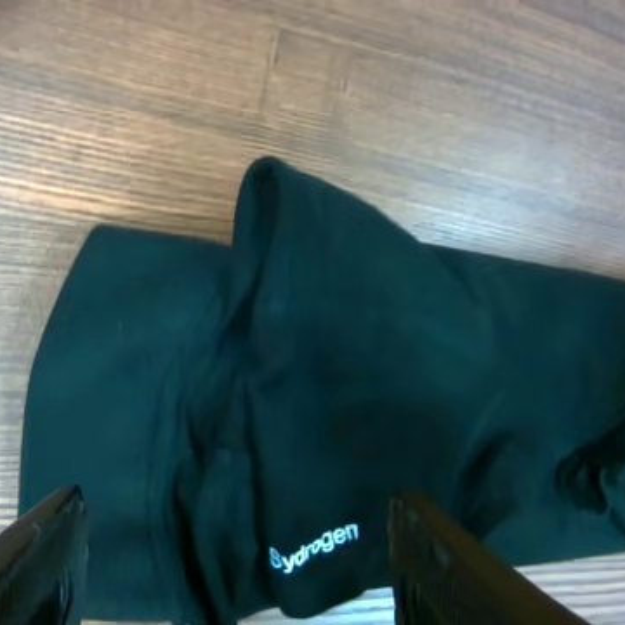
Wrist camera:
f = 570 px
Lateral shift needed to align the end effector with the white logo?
0.045 m right
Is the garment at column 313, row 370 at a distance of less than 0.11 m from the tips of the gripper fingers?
no
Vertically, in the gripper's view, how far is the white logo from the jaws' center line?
0.142 m down
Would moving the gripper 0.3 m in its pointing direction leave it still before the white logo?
no
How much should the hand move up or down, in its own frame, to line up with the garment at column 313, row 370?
0.064 m down
